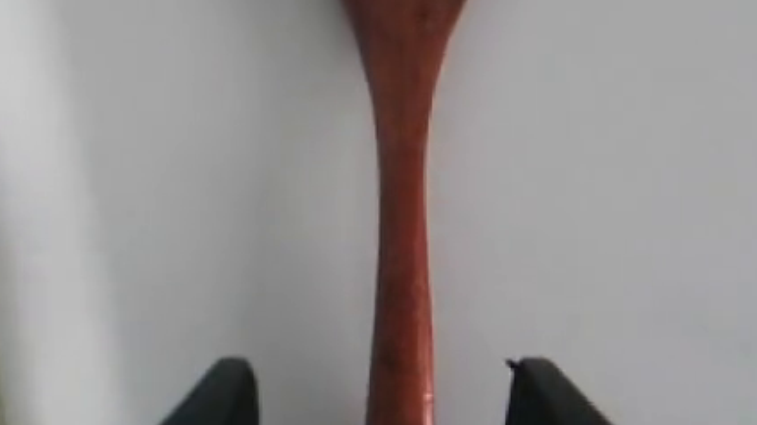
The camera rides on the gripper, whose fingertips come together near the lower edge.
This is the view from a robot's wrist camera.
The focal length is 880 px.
1. how much distance between gripper fingers and the white tray seen at [706, 45]
Write numbers in words.
four inches
